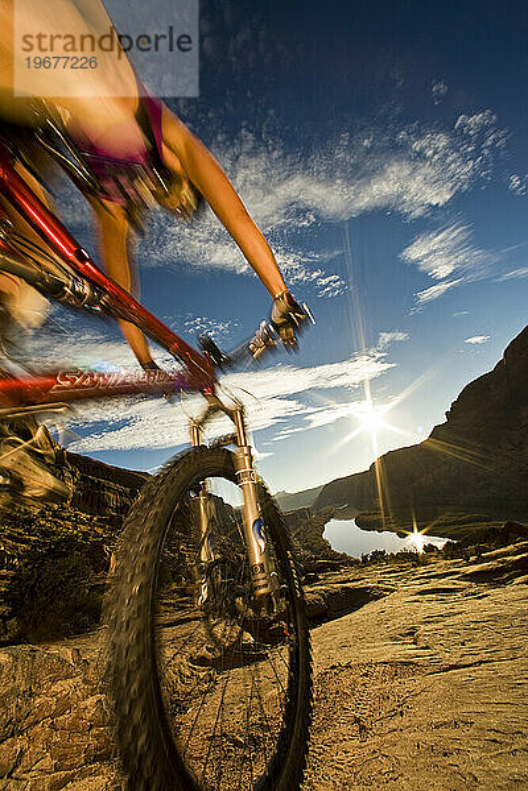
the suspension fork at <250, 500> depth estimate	37.6 in
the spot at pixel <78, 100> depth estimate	21.9 in
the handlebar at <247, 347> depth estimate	40.1 in
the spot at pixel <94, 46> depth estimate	21.4 in
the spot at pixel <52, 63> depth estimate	20.4 in
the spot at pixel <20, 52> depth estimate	19.6 in
